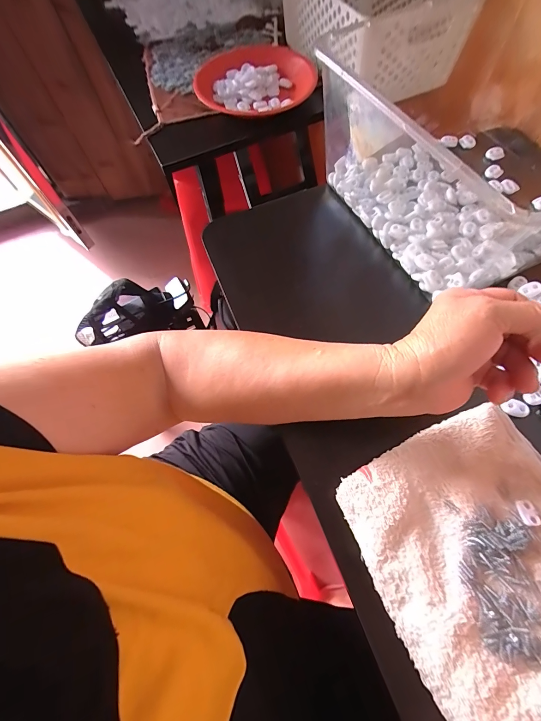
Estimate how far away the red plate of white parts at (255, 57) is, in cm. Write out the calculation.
Opposite edges: (193, 86), (317, 76)
Physical size ≈ 20.7 cm
Size in pixels = sqrt((317 - 193)^2 + (86 - 76)^2) = 124 px
Focal length ≈ 310 px
Distance from the camera = focal length * physical size / size in pixels = 310 * 20.7 / 124 = 51.8 cm
